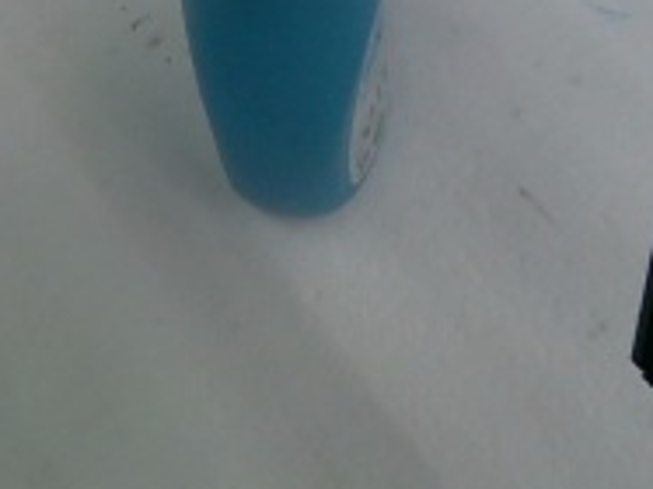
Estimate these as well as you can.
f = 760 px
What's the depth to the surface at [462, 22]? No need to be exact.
Approximately 266mm
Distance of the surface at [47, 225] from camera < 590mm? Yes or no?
Yes
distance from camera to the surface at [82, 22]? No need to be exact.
Approximately 269mm
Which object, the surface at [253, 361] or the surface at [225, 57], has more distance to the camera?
The surface at [253, 361]
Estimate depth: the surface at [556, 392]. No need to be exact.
Approximately 233mm
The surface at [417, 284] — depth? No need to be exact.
Approximately 241mm
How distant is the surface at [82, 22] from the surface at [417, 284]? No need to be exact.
Approximately 154mm
